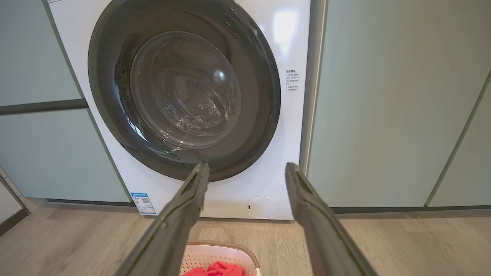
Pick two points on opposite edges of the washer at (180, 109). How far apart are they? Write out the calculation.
Actual size ≈ 59.3 cm
Edge pixels: (90, 109), (302, 109)
Size in pixels = 302 - 90 = 212 px
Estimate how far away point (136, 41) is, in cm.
43.2
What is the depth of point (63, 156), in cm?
65.1
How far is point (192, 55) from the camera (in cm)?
45.2
